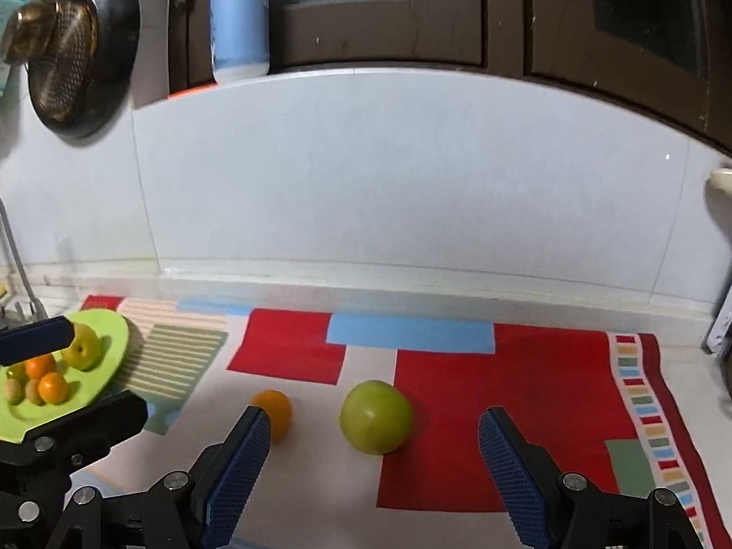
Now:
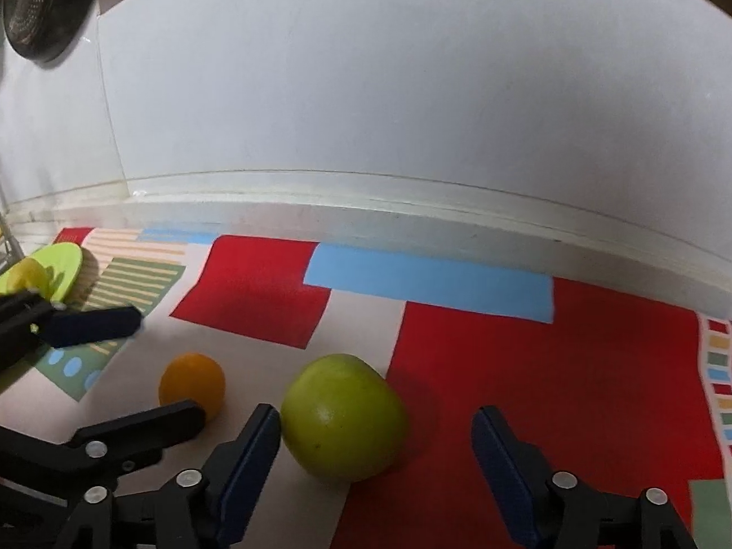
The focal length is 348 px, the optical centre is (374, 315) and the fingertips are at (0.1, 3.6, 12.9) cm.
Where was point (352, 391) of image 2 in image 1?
[386, 395]
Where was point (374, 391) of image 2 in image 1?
[396, 394]
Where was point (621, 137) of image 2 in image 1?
[536, 222]
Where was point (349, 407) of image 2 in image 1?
[385, 403]
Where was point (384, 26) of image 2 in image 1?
[376, 158]
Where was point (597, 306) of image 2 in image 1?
[526, 338]
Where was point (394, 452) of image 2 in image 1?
[406, 436]
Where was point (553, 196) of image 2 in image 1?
[489, 269]
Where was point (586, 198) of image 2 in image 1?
[514, 267]
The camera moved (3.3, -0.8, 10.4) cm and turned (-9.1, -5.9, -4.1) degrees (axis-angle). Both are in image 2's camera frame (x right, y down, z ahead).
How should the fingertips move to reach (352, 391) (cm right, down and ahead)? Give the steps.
Match in image 1: (386, 395)
Lens distortion: small
Without the rotation = (386, 395) rotated by (9.1, 5.9, 4.1) degrees = (418, 341)
Shift in x = 418 - 352 = 66 px
Pixels from centre = 418 - 374 = 44 px
Depth = (focal length · move right - pixels from centre · move ahead) / shift = (348 · 3.3 - 44 · 10.4) / 66 = (1148.4 - 457.6) / 66 = 690.8 / 66 = 10.5 cm
Right of the camera = (x - centre x) · depth / focal length = (352 - 374) · 10.5 / 348 = -0.7 cm
Down from the camera = (y - centre y) · depth / focal length = (391 - 315) · 10.5 / 348 = 2.3 cm
Offset = (right, down, depth) - fingertips = (-0.7, 2.3, 10.5) - (0.1, 3.6, 12.9) = (-0.8, -1.3, -2.4) cm
Would closing now pinch that exact spot? no
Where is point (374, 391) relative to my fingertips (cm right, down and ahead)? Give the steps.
Match in image 1: (396, 394)
Lens distortion: small
Without the rotation = (396, 394) rotated by (9.1, 5.9, 4.1) degrees = (428, 341)
Shift in x = 428 - 374 = 54 px
Pixels from centre = 428 - 374 = 54 px
Depth = (focal length · move right - pixels from centre · move ahead) / shift = (348 · 3.3 - 54 · 10.4) / 54 = (1148.4 - 561.6) / 54 = 586.8 / 54 = 10.9 cm
Right of the camera = (x - centre x) · depth / focal length = (374 - 374) · 10.9 / 348 = 0.0 cm
Down from the camera = (y - centre y) · depth / focal length = (391 - 315) · 10.9 / 348 = 2.4 cm
Offset = (right, down, depth) - fingertips = (0.0, 2.4, 10.9) - (0.1, 3.6, 12.9) = (-0.1, -1.2, -2.0) cm
Would closing now pinch that exact spot? maybe
